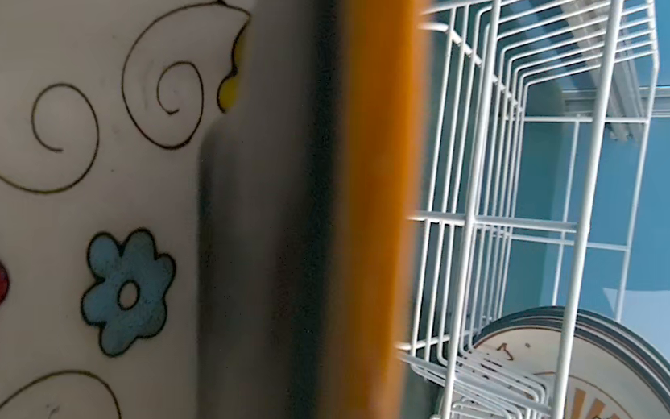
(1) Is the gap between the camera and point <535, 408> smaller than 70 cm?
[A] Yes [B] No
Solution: [A] Yes
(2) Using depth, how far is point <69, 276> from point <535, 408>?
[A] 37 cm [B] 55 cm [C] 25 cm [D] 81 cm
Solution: [A] 37 cm
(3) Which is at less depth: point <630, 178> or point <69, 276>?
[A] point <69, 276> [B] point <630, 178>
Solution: [A] point <69, 276>
